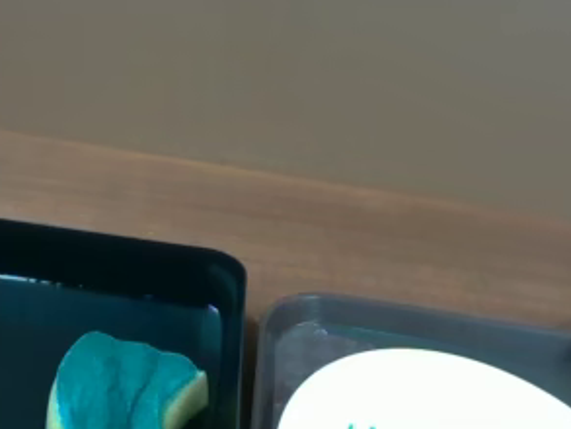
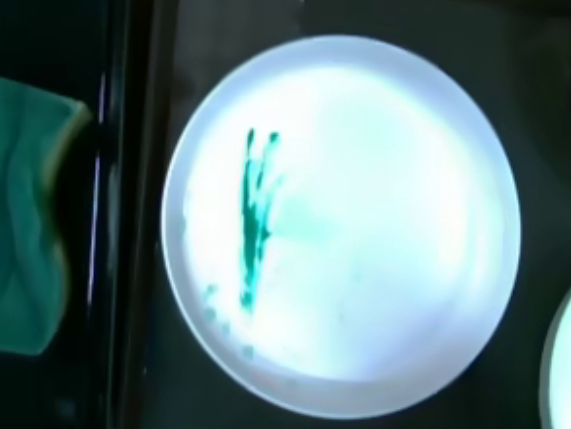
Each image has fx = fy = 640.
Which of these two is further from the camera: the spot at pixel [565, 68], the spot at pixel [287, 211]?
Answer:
Probably the spot at pixel [565, 68].
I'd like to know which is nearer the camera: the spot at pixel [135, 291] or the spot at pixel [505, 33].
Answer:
The spot at pixel [135, 291] is nearer.
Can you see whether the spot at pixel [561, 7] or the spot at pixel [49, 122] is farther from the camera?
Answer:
It's the spot at pixel [561, 7].
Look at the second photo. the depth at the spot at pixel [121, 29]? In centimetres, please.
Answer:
It's about 29.2 centimetres away.
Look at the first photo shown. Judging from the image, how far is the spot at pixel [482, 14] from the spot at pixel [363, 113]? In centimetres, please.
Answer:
Around 13.0 centimetres.
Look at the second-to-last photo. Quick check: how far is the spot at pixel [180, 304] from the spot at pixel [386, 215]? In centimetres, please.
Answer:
I get 24.9 centimetres.
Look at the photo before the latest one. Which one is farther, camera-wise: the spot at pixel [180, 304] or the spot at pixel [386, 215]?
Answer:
That would be the spot at pixel [386, 215].
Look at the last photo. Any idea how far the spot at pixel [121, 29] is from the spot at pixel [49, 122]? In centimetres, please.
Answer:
Close to 5.8 centimetres.
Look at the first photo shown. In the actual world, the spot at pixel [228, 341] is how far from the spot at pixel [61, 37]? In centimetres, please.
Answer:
Best guess: 34.9 centimetres.
